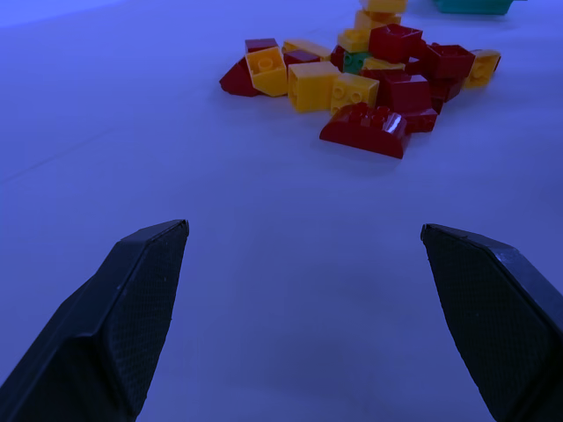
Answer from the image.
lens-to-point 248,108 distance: 29 centimetres
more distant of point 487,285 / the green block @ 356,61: the green block @ 356,61
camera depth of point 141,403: 7 centimetres
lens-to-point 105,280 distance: 6 centimetres
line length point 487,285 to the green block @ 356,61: 28 centimetres
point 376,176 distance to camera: 22 centimetres
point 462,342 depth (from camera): 8 centimetres
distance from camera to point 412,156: 23 centimetres
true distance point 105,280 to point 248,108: 24 centimetres
